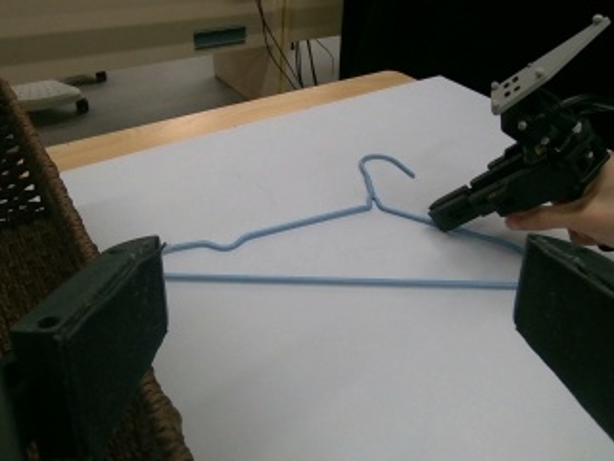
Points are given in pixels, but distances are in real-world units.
Between pixel (x=169, y=35) and pixel (x=455, y=168), what's the distance? No need to be exact.
=> It comes to 1.3 meters.
Compute the depth of pixel (x=455, y=168) in camera coordinates. No need to be exact.
=> Maybe 0.5 meters.
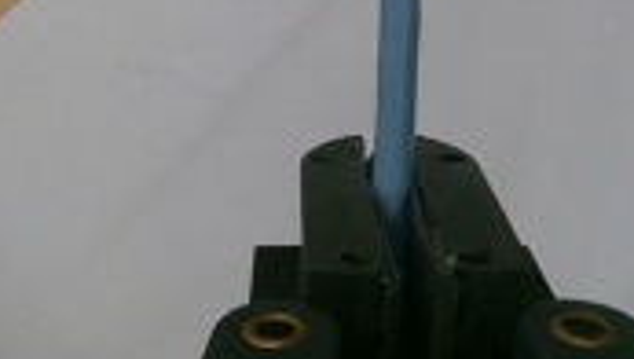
Between pixel (x=445, y=130) and pixel (x=335, y=228), what's the distance? No need to be exact.
=> It comes to 0.2 meters.
Compute the depth of pixel (x=133, y=126) in camera coordinates. No need to be exact.
=> Maybe 0.3 meters.
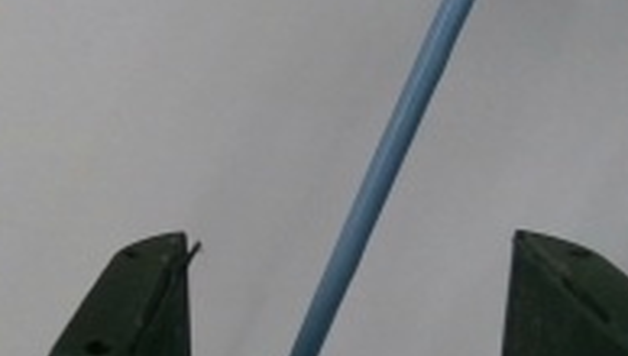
Between pixel (x=69, y=186) and pixel (x=296, y=98), what's the distance? No need to be exact.
=> It comes to 0.1 meters.
Compute the depth of pixel (x=354, y=50) in camera coordinates. No need to be exact.
=> Maybe 0.3 meters.
